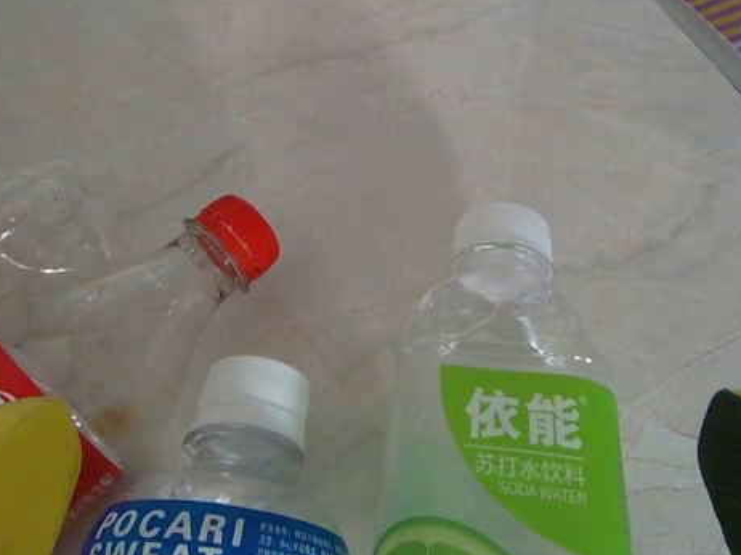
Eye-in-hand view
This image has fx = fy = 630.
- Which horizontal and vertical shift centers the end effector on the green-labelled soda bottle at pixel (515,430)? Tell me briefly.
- 30 mm right and 41 mm down, then it's aligned.
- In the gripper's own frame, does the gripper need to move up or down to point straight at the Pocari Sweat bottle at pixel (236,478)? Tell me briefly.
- It's down in the gripper's frame.
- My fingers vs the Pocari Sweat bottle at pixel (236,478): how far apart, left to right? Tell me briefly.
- That's 36 mm left.
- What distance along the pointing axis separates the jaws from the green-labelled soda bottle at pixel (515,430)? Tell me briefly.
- The green-labelled soda bottle at pixel (515,430) is 37 mm ahead.
